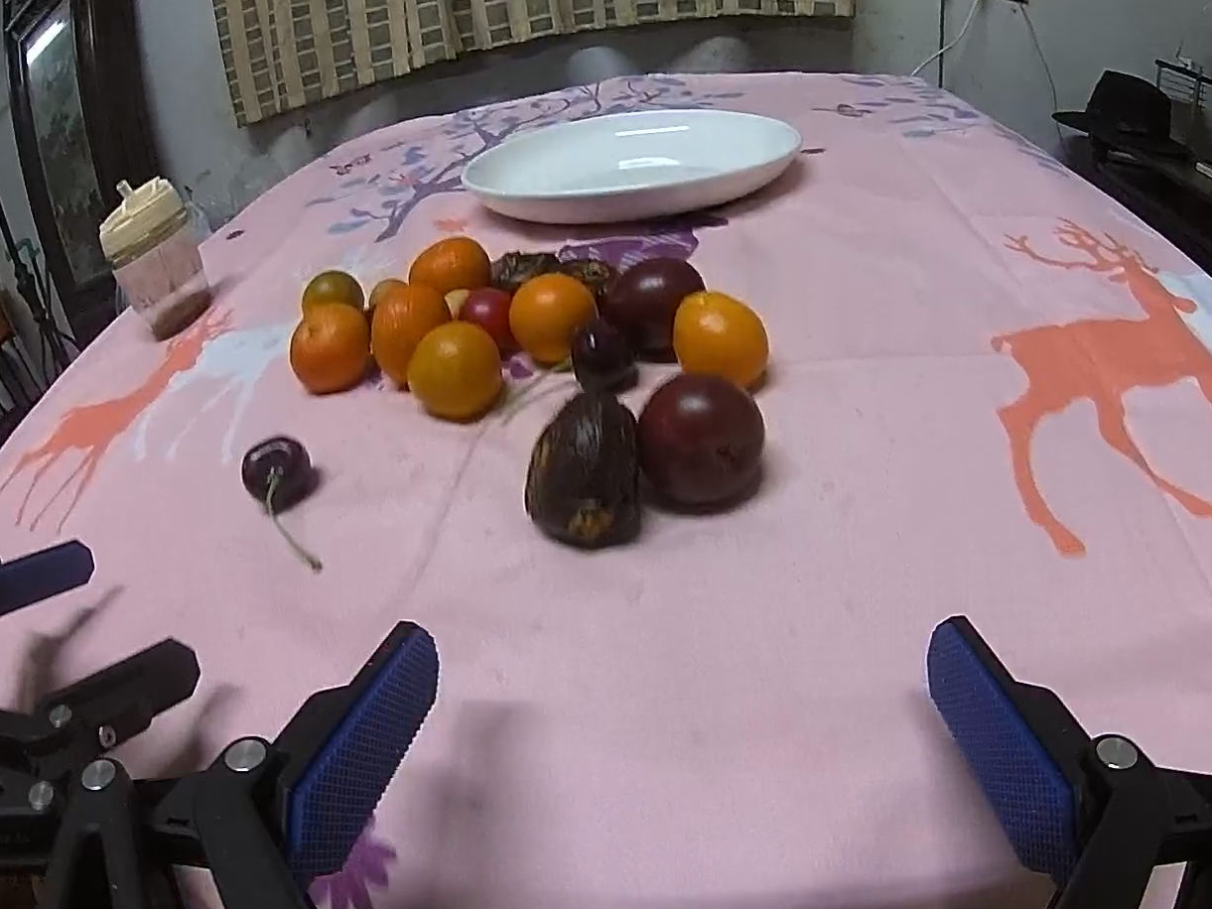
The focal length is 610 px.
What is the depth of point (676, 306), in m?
0.234
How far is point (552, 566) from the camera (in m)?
0.170
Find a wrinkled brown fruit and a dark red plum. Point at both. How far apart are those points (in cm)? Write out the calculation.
Wrinkled brown fruit: at (585, 467), depth ≈ 16.4 cm
Dark red plum: at (703, 439), depth ≈ 17.1 cm
Difference in the image plane ≈ 3.3 cm
Depth difference = 17.1 - 16.4 = 0.7 cm
Total distance = √(difference in the image plane² + depth difference²) = √(3.3² + 0.7²) = 3.4 cm
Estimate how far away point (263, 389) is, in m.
0.272
